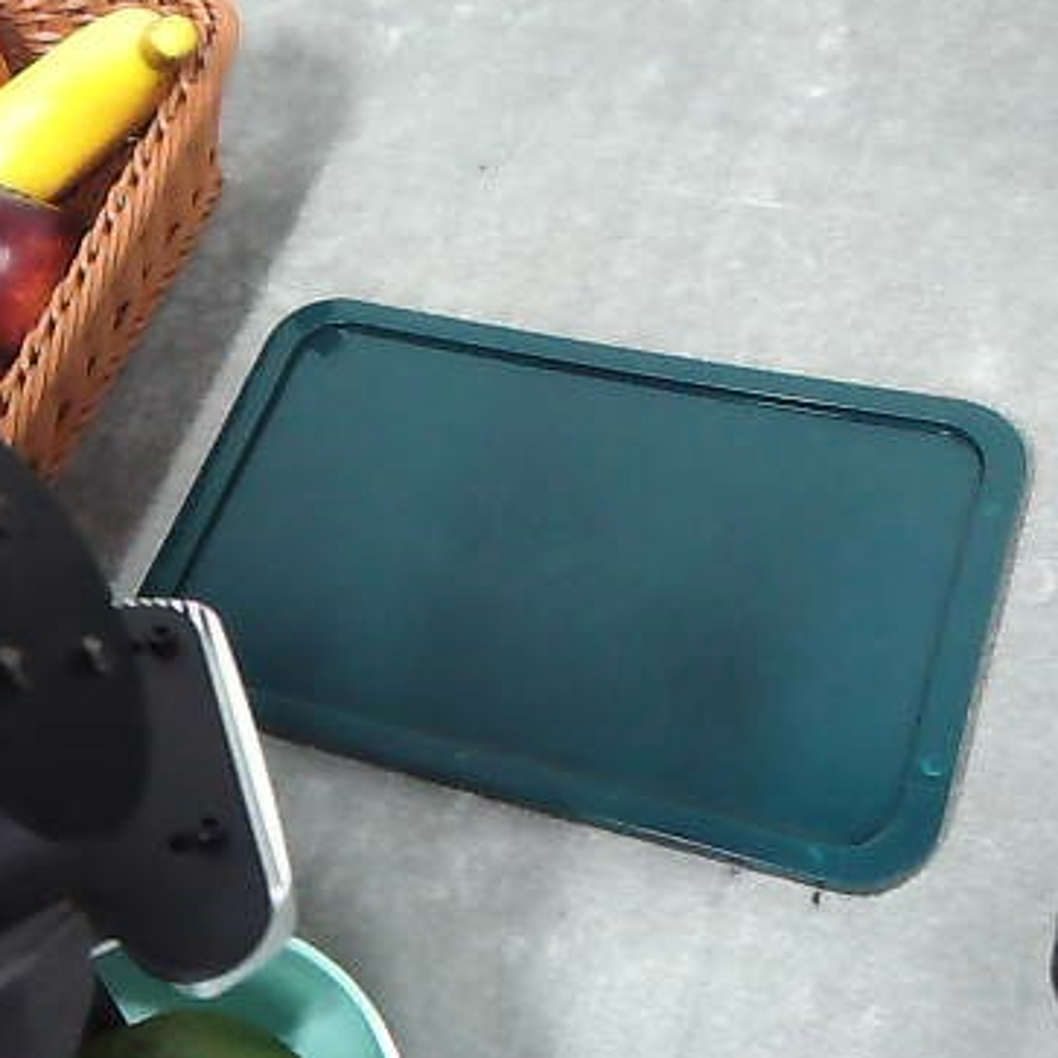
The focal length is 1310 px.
Question: What's the physical length of the dark teal tray at (654,596)?
[A] 13.1 centimeters
[B] 54.4 centimeters
[C] 26.7 centimeters
[D] 6.5 centimeters
Answer: C

Question: Find the distance between the dark teal tray at (654,596) and the camera.
[A] 64.3 centimeters
[B] 41.1 centimeters
[C] 16.8 centimeters
[D] 26.3 centimeters
Answer: B

